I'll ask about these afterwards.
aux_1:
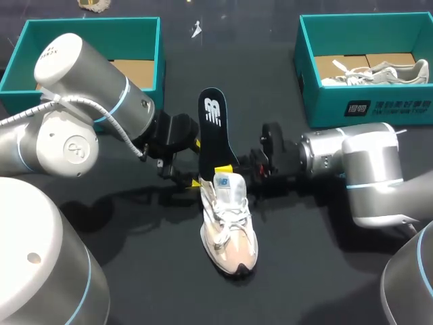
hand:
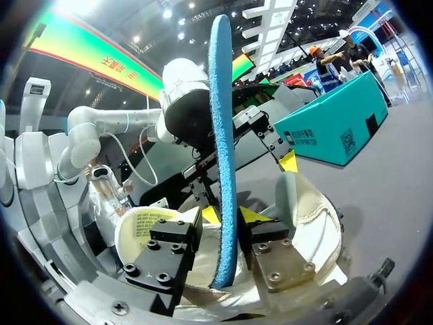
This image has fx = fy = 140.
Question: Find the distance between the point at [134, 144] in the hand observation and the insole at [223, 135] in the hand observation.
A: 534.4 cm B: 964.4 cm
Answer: A

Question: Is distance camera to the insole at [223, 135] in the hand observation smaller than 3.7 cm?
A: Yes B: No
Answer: B

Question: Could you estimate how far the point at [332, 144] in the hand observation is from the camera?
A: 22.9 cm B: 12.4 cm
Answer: A

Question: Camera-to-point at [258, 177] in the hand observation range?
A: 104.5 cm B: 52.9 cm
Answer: B

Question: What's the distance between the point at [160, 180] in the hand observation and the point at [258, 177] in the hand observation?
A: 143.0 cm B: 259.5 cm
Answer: B

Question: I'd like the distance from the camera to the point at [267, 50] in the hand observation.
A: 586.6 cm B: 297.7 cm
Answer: A

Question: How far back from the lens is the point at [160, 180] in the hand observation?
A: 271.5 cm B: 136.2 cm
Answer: A

